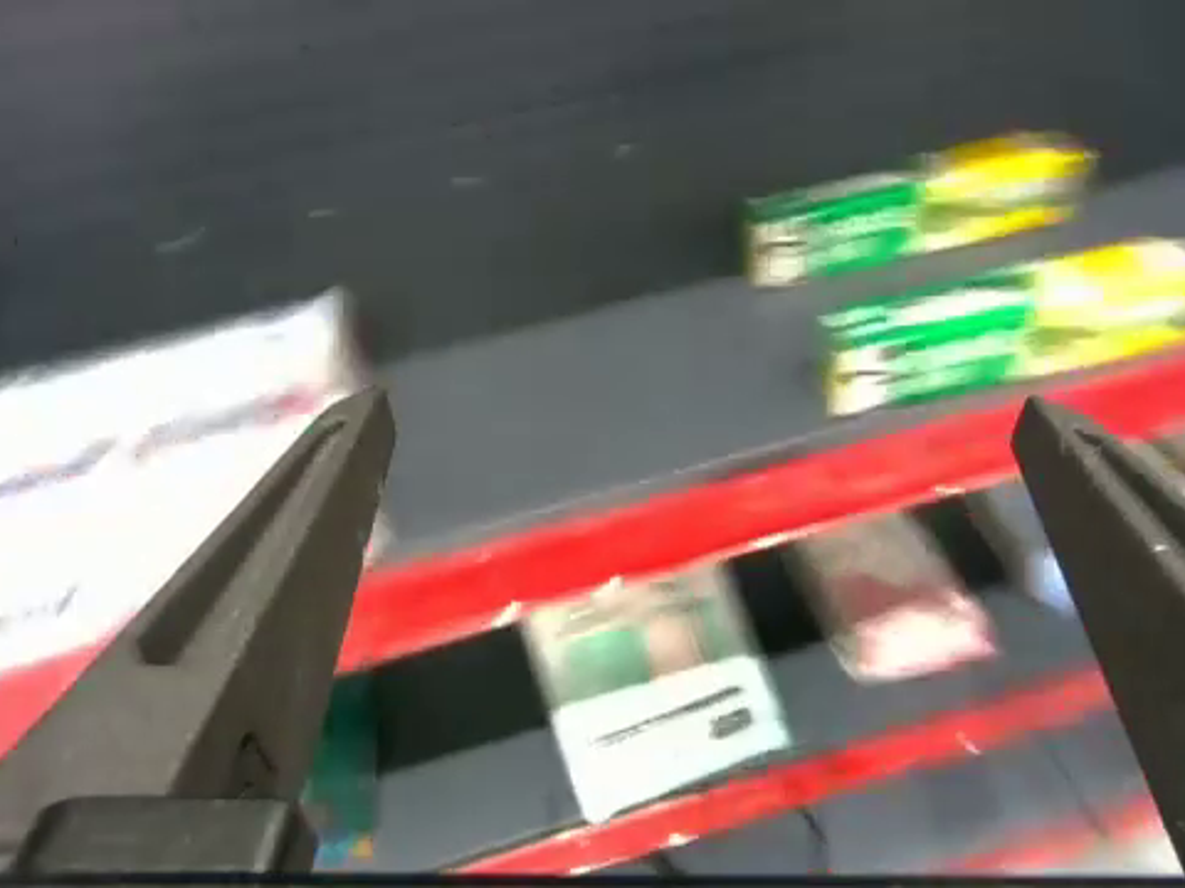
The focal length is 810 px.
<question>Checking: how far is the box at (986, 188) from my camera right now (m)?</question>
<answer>0.439 meters</answer>
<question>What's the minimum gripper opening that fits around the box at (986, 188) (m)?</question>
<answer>0.046 meters</answer>
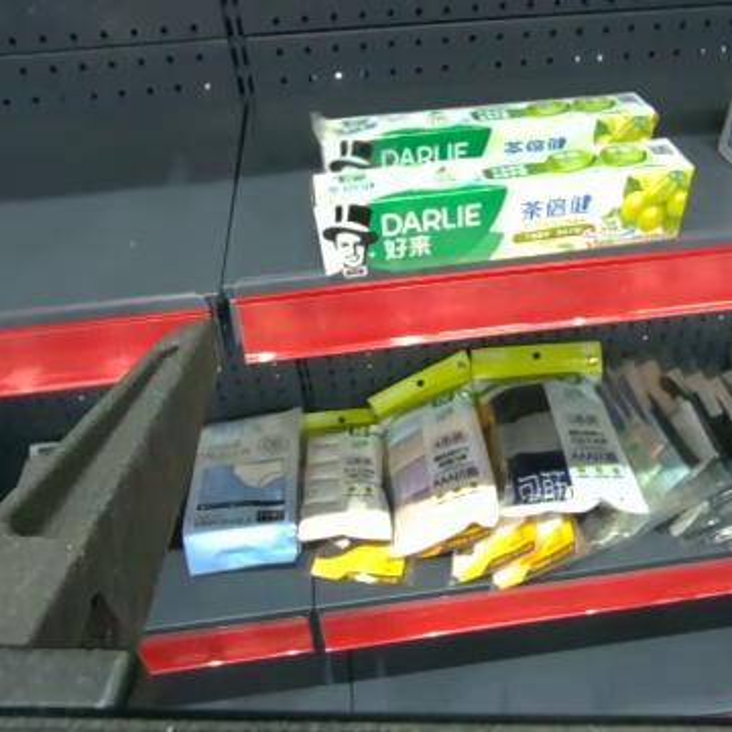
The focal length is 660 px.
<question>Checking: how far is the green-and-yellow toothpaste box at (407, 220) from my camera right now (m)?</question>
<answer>0.386 meters</answer>
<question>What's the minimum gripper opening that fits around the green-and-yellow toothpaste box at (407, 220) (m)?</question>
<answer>0.057 meters</answer>
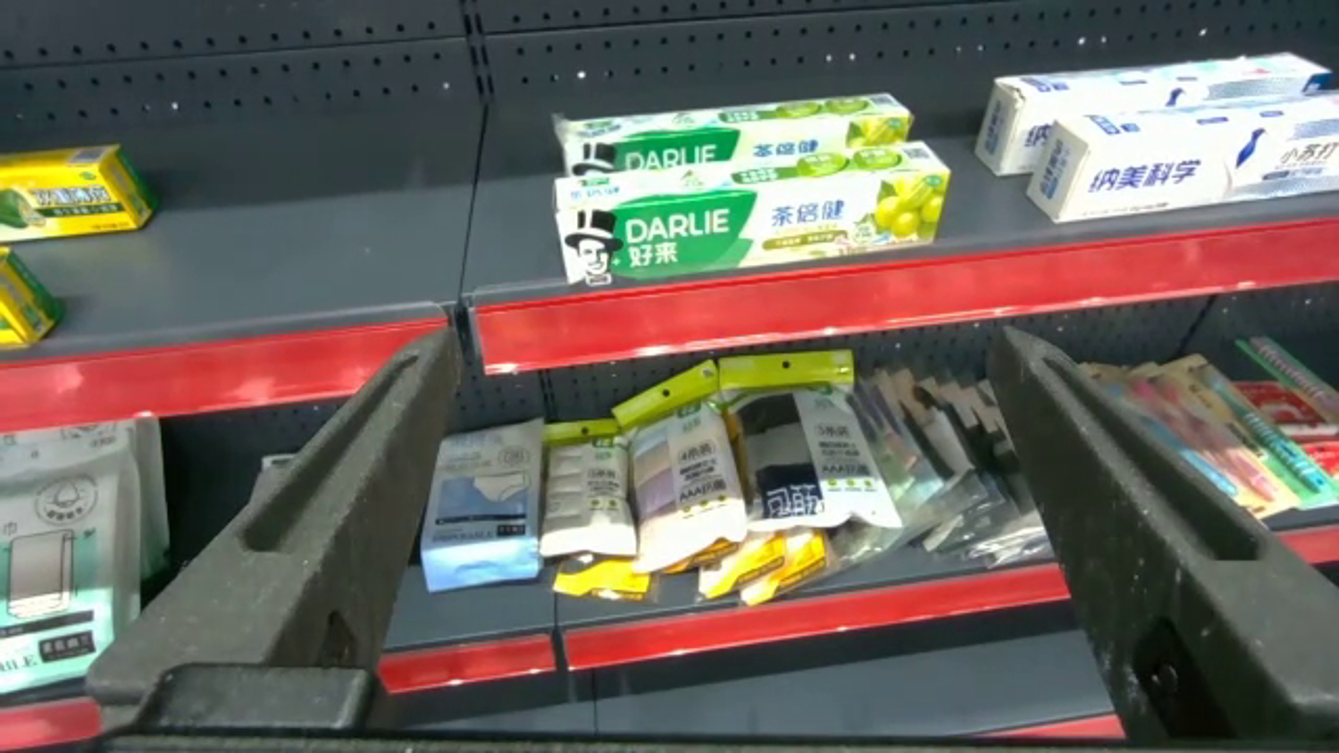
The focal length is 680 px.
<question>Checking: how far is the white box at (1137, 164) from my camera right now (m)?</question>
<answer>0.397 meters</answer>
